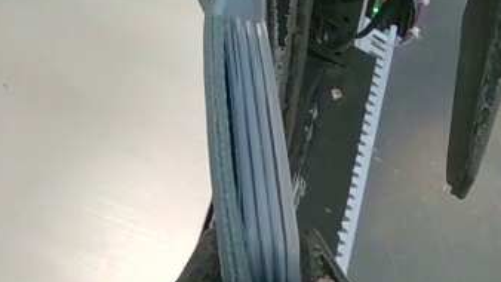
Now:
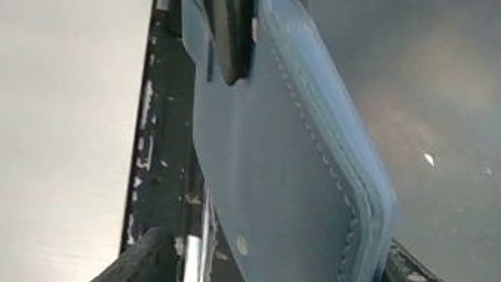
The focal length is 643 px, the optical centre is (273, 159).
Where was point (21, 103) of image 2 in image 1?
[134, 76]
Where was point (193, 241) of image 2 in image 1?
hidden
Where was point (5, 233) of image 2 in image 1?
[96, 201]
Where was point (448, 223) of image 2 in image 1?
out of view
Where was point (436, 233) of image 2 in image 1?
out of view
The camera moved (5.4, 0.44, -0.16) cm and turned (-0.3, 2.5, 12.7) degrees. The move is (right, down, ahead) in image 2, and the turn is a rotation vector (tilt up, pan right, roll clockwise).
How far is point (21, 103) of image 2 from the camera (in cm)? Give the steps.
Match in image 1: (134, 76)
Lens distortion: small
With the camera's turn undone = (134, 76) rotated by (0.3, -2.5, -12.7) degrees = (89, 108)
Disparity in x = 89 - 21 = 68 px
Pixels from centre = 89 - 273 = -184 px
Depth = (focal length * move right - pixels from centre * move ahead) / disparity = (643 * 5.4 - (-184) * (-0.16)) / 68 = (3472.2 - 29.44) / 68 = 3442.76 / 68 = 50.6 cm
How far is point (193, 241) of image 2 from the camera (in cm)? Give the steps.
Match in image 1: hidden, so can't triangulate
Depth by eye ≈ 51.7 cm
